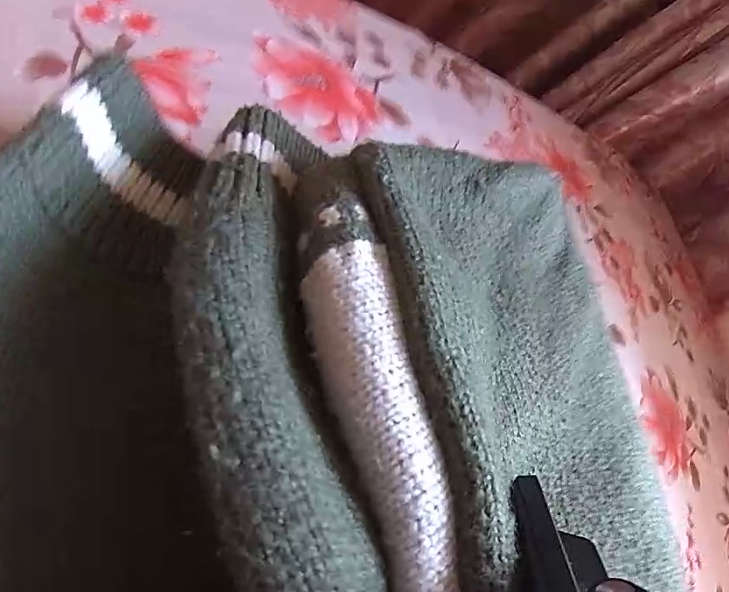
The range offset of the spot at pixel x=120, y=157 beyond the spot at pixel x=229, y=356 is 61 mm.
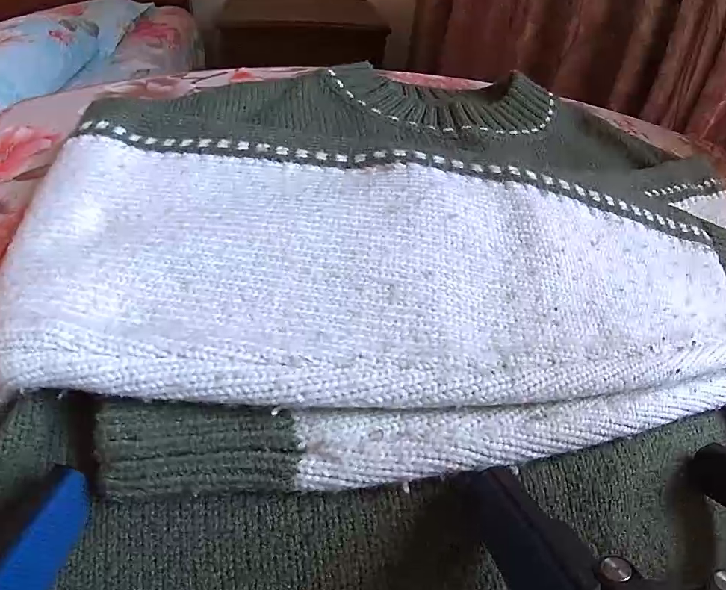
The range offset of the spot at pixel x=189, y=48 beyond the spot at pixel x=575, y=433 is 917 mm.
